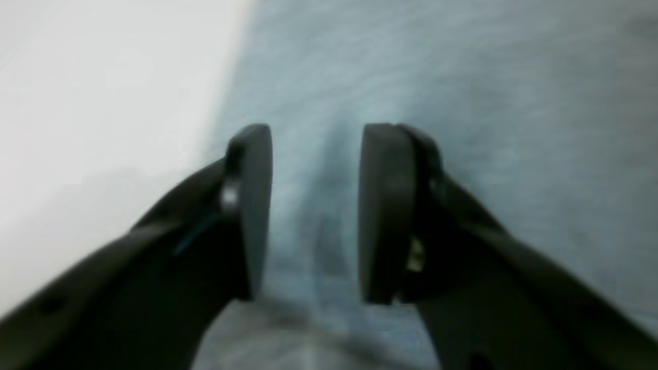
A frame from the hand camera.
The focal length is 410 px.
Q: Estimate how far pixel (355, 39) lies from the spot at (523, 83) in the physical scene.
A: Roughly 3.4 in
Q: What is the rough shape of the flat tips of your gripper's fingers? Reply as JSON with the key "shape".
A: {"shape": "rectangular"}
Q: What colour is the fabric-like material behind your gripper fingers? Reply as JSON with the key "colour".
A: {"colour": "greyish blue"}
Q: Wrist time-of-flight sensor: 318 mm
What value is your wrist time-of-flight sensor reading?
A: My wrist time-of-flight sensor reads 318 mm.
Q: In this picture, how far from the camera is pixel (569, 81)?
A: Roughly 8.1 in
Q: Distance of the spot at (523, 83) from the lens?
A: Roughly 8.0 in
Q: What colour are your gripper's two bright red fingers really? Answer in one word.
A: Black
